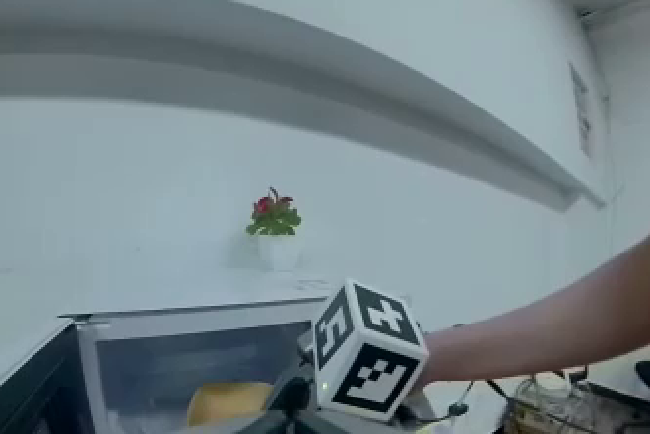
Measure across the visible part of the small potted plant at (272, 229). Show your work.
Physical size ≈ 10.1 cm
Edges: (247, 229), (296, 229)
Size in pixels = 296 - 247 = 49 px
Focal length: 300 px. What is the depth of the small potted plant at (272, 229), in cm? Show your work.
Distance from the camera = focal length * physical size / size in pixels = 300 * 10.1 / 49 = 61.8 cm
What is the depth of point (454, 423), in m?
1.057
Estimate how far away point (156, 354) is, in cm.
55.6
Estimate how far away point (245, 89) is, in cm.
61.6
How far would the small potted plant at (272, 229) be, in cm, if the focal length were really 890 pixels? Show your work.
Distance from the camera = focal length * physical size / size in pixels = 890 * 10.1 / 49 = 183.4 cm
